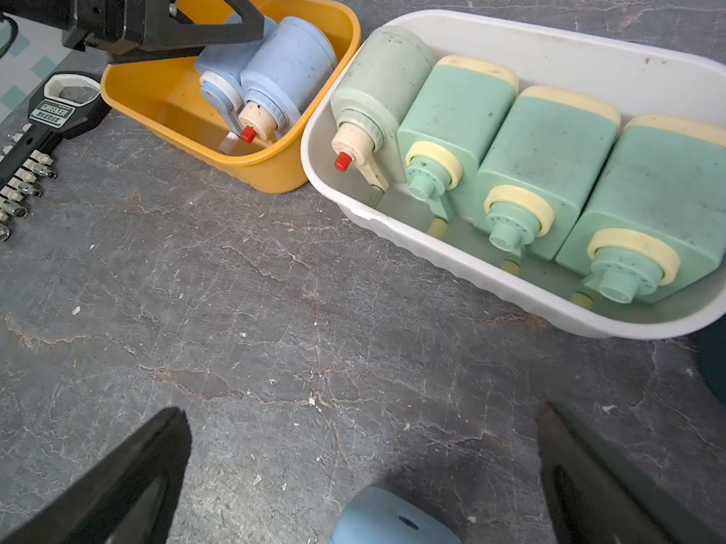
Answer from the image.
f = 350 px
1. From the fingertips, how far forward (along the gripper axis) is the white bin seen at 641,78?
about 17.8 cm
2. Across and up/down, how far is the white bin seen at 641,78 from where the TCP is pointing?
17.6 cm right, 7.1 cm up
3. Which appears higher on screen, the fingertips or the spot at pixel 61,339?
the spot at pixel 61,339
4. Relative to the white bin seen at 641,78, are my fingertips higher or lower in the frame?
lower
